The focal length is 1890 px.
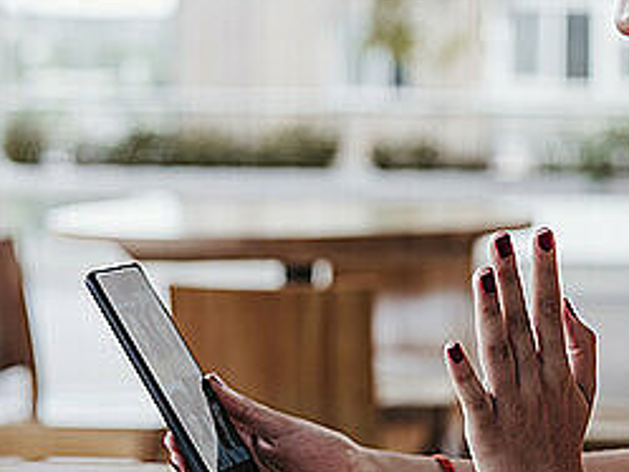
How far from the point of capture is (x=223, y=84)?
25.5 ft

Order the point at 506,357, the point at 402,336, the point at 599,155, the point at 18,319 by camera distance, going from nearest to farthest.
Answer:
the point at 506,357 → the point at 18,319 → the point at 402,336 → the point at 599,155

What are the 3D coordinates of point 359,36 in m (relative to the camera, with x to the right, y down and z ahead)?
(0.18, -0.78, 7.39)

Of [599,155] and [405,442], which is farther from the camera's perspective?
[599,155]

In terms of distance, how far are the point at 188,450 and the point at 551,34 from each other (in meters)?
5.89

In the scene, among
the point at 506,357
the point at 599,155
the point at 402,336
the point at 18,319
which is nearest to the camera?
the point at 506,357

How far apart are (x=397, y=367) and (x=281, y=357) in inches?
47.3

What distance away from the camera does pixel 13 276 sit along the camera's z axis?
3858mm

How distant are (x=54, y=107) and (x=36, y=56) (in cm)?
89

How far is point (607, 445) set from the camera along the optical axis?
11.6 feet

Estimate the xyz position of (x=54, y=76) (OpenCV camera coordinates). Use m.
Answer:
(-1.09, -0.67, 8.09)

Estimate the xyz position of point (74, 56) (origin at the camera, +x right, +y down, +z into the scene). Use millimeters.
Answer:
(-1018, -764, 8186)

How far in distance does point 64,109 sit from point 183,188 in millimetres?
586

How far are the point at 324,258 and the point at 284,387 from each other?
124 cm

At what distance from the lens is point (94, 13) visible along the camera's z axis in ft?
27.0

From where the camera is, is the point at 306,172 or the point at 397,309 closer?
the point at 397,309

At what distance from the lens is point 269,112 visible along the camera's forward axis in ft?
24.3

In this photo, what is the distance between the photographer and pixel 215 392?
156cm

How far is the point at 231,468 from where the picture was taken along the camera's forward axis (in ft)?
5.00

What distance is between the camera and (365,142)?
7.25 m

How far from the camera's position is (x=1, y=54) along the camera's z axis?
7.58 metres

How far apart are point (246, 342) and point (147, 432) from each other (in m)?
0.64
